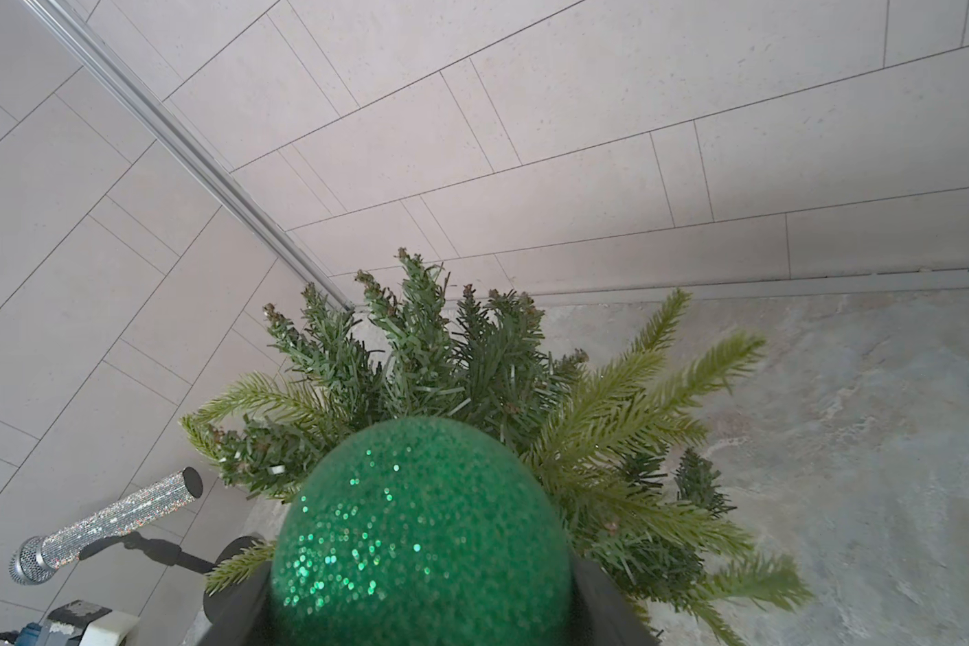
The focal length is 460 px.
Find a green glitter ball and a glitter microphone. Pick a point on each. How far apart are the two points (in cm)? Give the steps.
Green glitter ball: pixel (423, 573), depth ~ 7.0 cm
Glitter microphone: pixel (43, 553), depth ~ 54.8 cm
Difference across the image ~ 50.1 cm
Depth difference = 54.8 - 7.0 = 47.8 cm
Total distance = sqrt(difference across the image**2 + depth difference**2) = sqrt(50.1**2 + 47.8**2) = 69.2 cm
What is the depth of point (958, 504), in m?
0.329
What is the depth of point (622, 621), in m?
0.068
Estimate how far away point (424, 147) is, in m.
0.564
